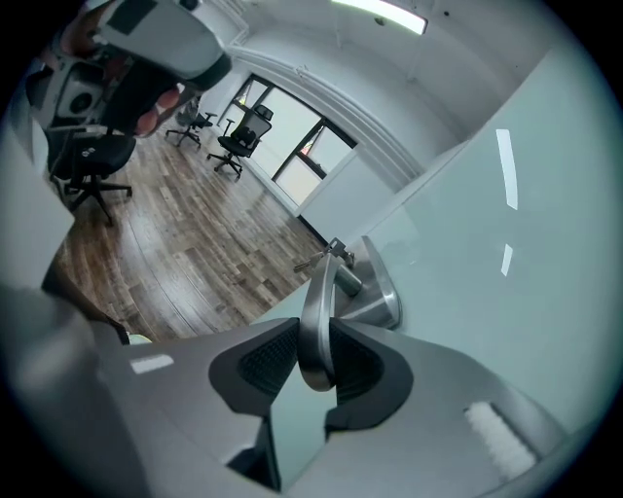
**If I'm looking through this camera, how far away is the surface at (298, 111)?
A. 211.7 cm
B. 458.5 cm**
A

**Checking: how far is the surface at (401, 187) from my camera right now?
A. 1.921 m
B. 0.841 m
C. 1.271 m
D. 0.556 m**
A

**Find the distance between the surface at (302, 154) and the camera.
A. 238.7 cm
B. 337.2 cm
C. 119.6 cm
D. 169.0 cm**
A

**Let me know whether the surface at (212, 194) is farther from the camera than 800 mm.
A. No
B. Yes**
B

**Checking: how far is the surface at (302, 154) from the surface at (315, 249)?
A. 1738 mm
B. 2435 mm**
A

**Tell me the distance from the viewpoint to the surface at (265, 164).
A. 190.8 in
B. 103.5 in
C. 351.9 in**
B

